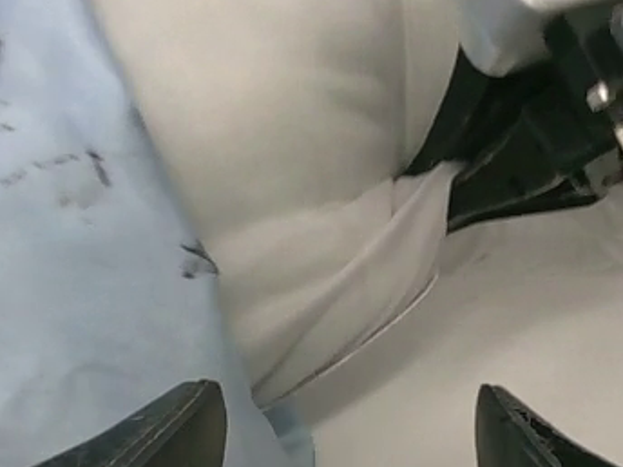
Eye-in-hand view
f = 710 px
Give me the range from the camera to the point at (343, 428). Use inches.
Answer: 15 inches
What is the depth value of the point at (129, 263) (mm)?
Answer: 195 millimeters
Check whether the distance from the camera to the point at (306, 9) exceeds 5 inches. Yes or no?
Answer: yes
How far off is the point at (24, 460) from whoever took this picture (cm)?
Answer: 19 centimeters
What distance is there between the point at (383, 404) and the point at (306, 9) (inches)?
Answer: 9 inches
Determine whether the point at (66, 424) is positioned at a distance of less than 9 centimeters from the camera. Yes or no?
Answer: no
